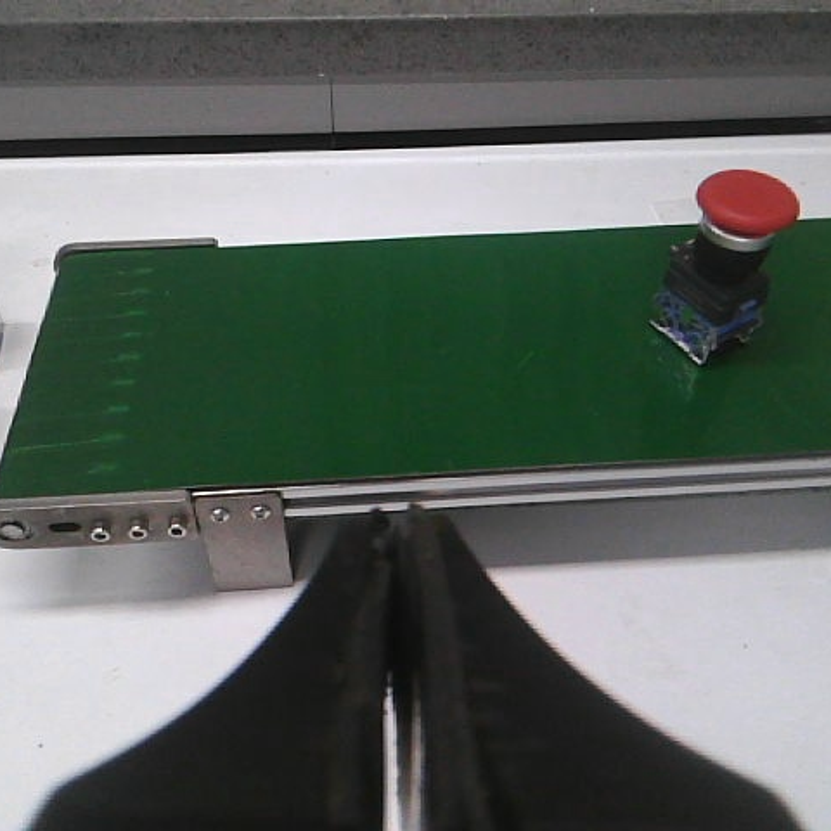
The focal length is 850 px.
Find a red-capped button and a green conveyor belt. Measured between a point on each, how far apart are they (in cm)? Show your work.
Red-capped button: pixel (748, 203), depth ≈ 32.6 cm
Green conveyor belt: pixel (326, 362), depth ≈ 36.9 cm
Offset in the image plane ≈ 17.6 cm
Depth offset = 36.9 - 32.6 = 4.3 cm
Distance = √(offset in the image plane² + depth offset²) = √(17.6² + 4.3²) = 18.1 cm
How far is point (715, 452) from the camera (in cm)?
33.5
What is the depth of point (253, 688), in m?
0.07
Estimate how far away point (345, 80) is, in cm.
57.2
